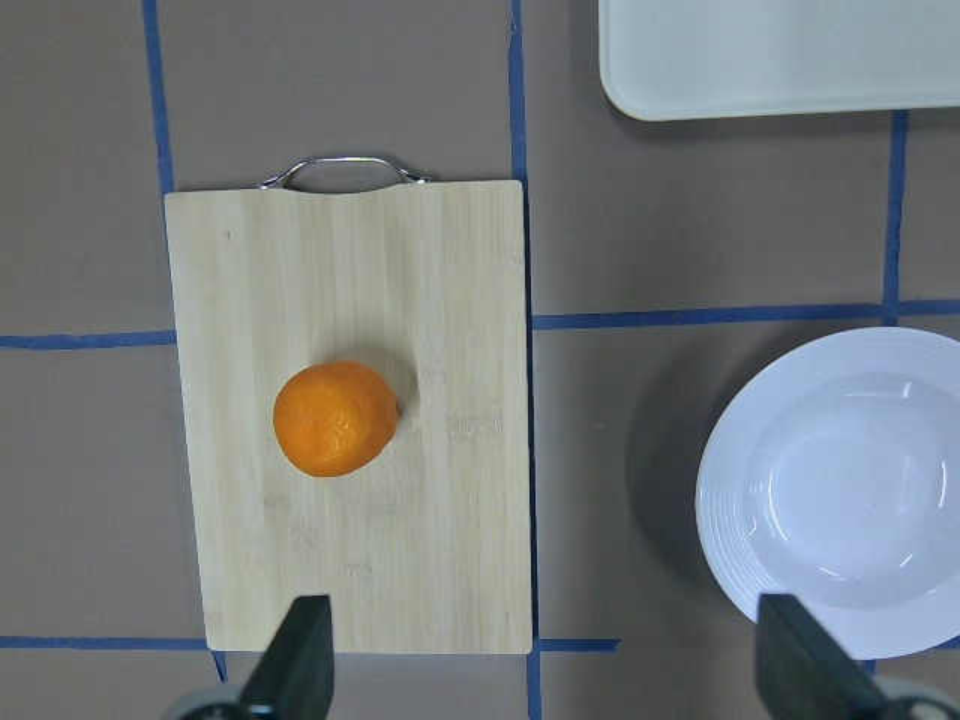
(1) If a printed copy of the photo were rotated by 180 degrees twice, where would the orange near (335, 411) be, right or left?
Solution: left
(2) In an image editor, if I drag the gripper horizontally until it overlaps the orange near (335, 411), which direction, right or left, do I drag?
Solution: left
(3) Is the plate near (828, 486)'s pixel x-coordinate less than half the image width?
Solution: no
